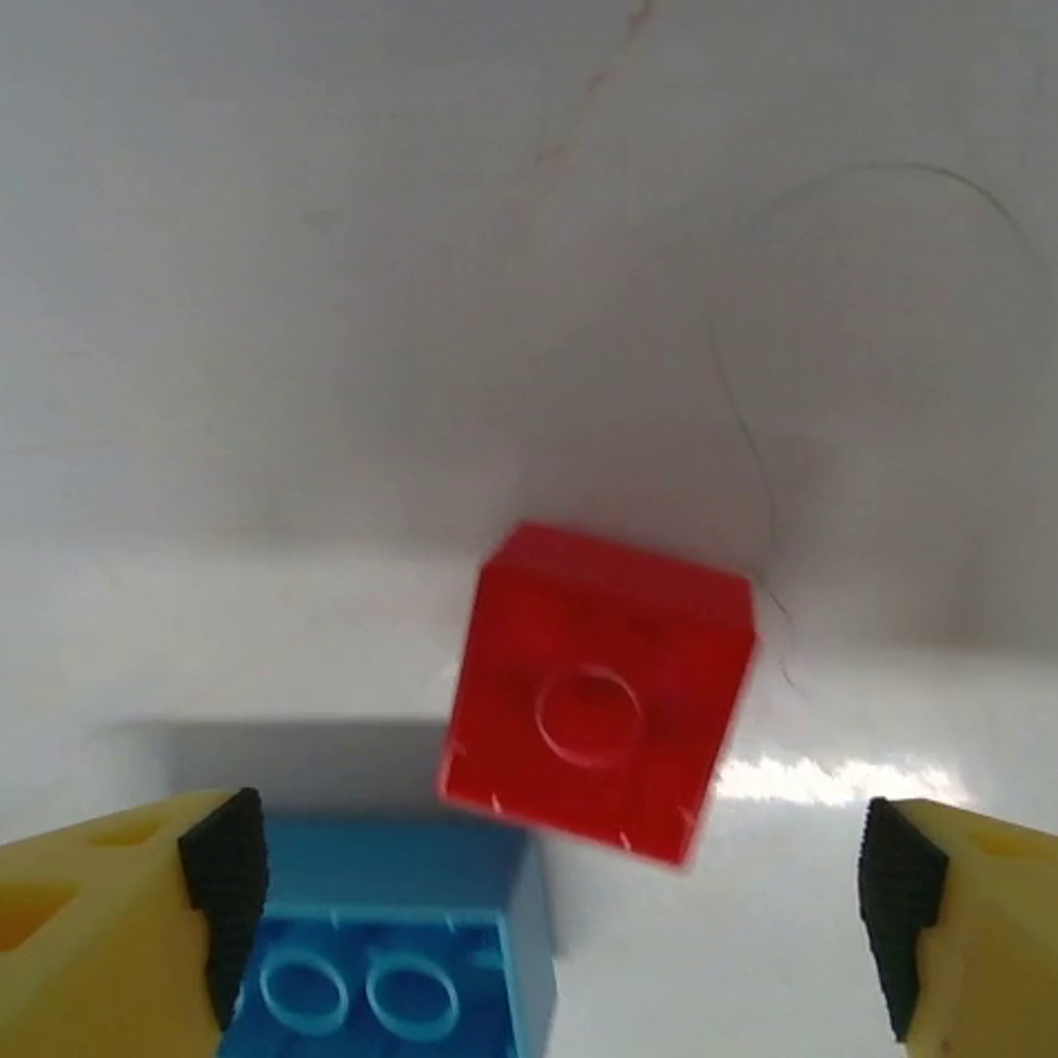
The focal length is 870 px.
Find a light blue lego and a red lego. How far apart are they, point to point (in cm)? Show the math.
Light blue lego: pixel (407, 934), depth ≈ 11.8 cm
Red lego: pixel (608, 653), depth ≈ 9.8 cm
Difference in the image plane ≈ 4.9 cm
Depth difference = 11.8 - 9.8 = 2.0 cm
Straight-line distance = √(difference in the image plane² + depth difference²) = √(4.9² + 2.0²) = 5.3 cm
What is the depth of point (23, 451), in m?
0.130
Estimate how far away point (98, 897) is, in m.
0.068
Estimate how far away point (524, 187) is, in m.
0.107
